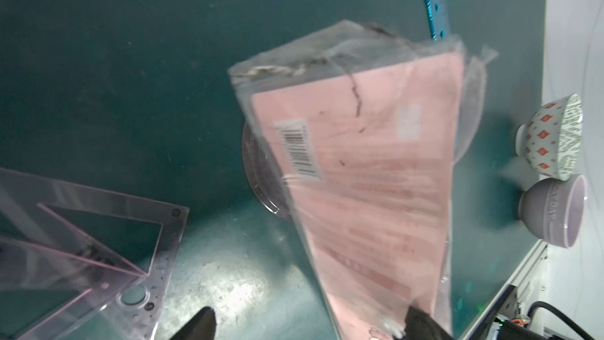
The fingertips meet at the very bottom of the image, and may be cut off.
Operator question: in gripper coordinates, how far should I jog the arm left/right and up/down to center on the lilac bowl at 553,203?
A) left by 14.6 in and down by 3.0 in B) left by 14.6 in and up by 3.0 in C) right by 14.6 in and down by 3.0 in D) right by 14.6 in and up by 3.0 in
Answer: C) right by 14.6 in and down by 3.0 in
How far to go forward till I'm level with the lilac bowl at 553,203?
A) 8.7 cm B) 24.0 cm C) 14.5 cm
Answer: B) 24.0 cm
